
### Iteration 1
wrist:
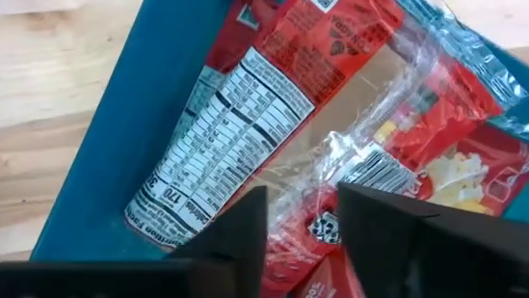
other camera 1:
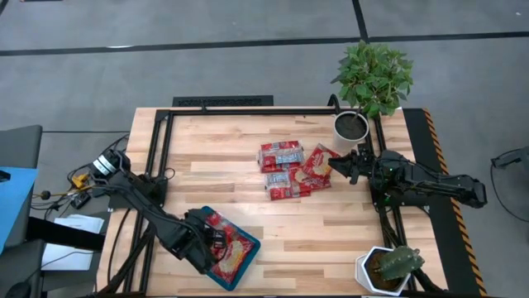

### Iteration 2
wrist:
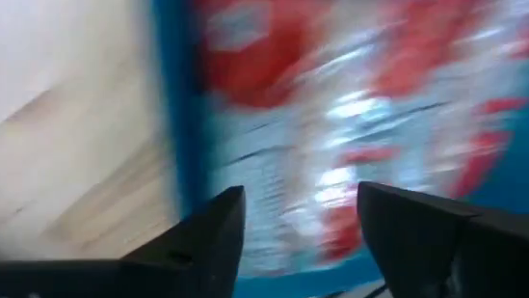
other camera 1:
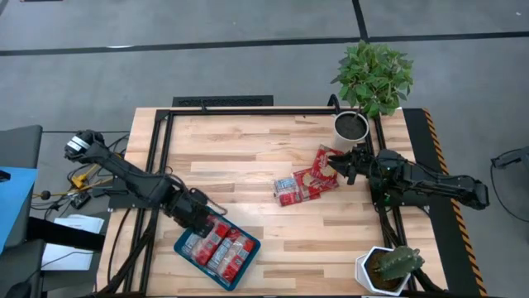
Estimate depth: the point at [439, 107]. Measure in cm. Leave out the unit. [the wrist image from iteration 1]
13.8

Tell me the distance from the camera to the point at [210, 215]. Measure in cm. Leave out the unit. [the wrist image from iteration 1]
15.5


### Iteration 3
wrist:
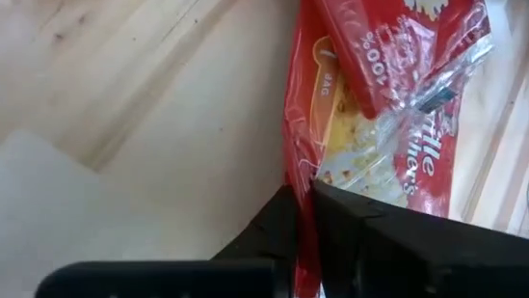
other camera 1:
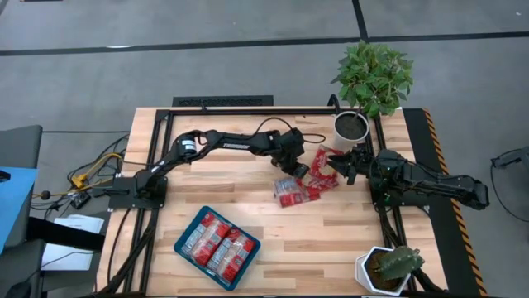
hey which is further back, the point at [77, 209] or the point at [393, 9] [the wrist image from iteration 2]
point at [77, 209]

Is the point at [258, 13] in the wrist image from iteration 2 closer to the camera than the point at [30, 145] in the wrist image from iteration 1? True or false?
true

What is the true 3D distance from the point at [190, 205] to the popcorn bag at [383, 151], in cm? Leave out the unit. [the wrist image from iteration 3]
8.1

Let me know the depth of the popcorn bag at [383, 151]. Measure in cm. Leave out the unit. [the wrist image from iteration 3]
13.0

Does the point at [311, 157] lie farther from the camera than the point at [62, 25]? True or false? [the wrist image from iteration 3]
true

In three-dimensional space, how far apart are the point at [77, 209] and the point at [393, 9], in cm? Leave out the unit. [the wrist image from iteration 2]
21.5

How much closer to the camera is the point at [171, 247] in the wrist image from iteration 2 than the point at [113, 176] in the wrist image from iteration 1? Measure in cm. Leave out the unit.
9.5

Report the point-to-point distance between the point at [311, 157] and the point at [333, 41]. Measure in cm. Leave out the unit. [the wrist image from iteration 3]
4.3

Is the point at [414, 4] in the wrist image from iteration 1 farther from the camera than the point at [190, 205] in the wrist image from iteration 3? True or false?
true

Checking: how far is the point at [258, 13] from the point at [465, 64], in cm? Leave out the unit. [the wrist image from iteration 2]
13.0

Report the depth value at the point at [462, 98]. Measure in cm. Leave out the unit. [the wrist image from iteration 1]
13.6

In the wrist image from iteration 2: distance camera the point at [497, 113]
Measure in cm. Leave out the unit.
20.8

